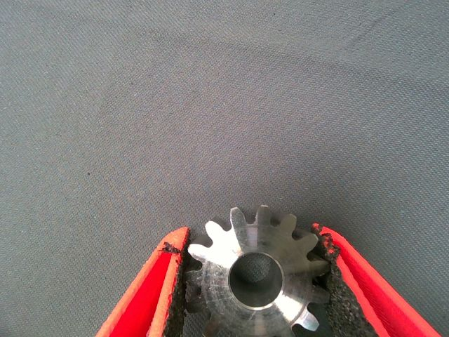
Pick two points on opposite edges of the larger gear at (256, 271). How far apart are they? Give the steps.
Physical span ≈ 4.0 cm
Endpoints: (190, 271), (326, 271)
Apparent span = 326 − 190 = 136 px
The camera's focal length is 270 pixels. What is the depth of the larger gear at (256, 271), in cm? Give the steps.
Depth = focal length × physical span / apparent span = 270 × 4.0 / 136 = 7.9 cm
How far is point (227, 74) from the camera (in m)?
0.11
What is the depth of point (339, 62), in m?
0.11
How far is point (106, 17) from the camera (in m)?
0.11
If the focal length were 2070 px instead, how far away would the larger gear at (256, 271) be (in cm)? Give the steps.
Depth = focal length × physical span / apparent span = 2070 × 4.0 / 136 = 60.9 cm
